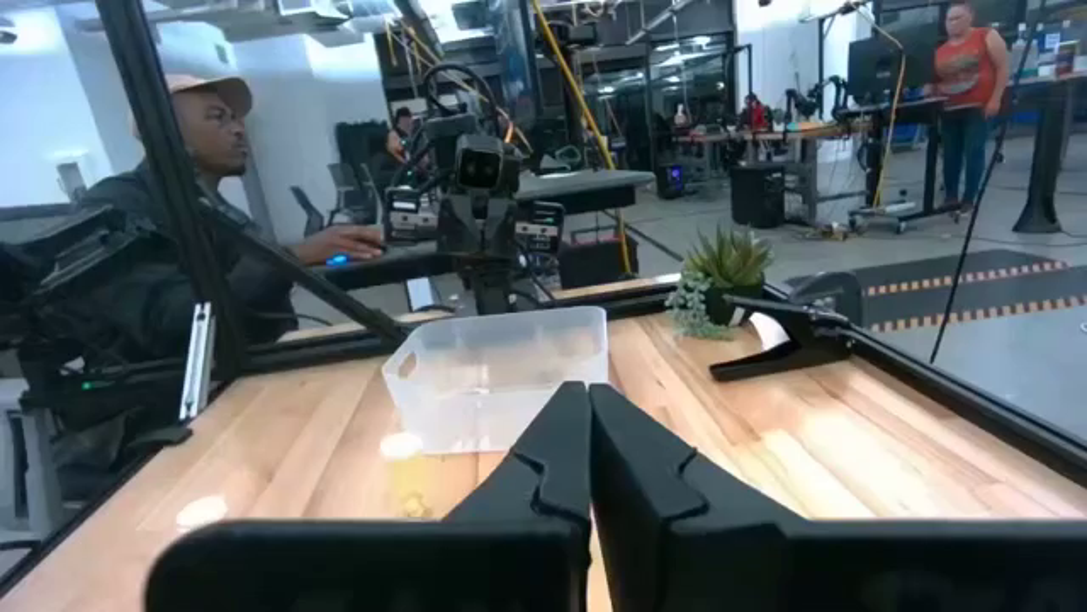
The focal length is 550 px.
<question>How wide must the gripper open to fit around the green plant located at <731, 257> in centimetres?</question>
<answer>8.5 cm.</answer>
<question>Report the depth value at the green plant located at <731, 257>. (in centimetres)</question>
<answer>64.8 cm.</answer>
